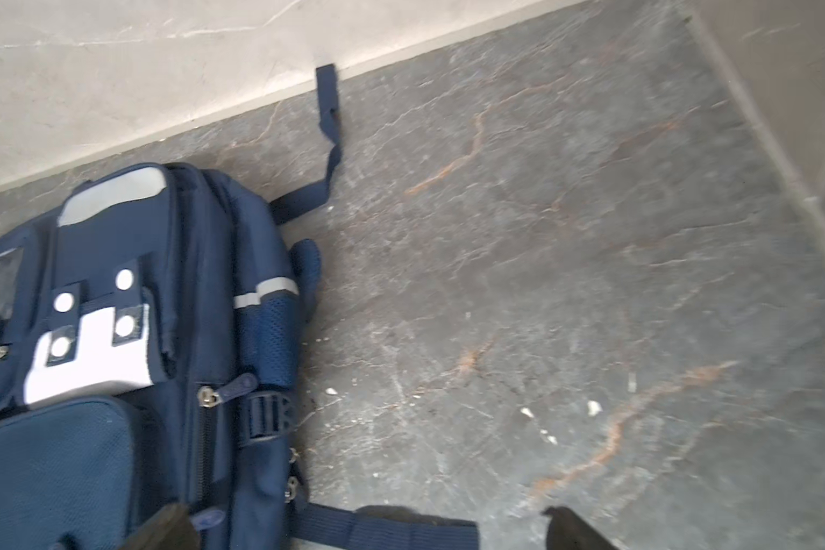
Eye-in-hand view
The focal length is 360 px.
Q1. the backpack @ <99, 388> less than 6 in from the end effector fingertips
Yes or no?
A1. no

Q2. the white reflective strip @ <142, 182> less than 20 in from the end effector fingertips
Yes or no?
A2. yes

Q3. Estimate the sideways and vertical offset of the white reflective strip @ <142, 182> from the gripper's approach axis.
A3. 7.8 in left; 1.8 in up

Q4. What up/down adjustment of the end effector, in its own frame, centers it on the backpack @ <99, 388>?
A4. 2.4 in down

